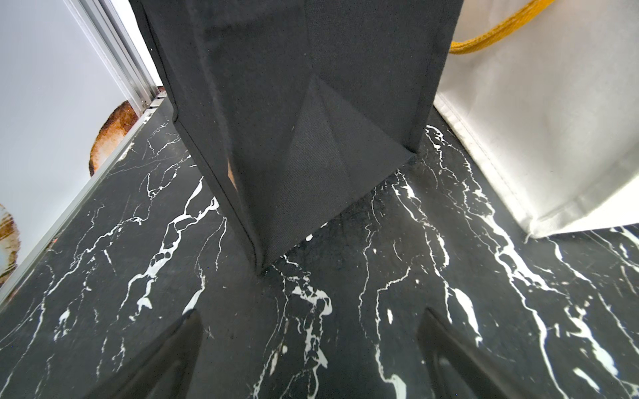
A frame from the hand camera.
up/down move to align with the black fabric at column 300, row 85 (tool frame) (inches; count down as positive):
-3.3
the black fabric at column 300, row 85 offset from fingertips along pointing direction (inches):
2.7
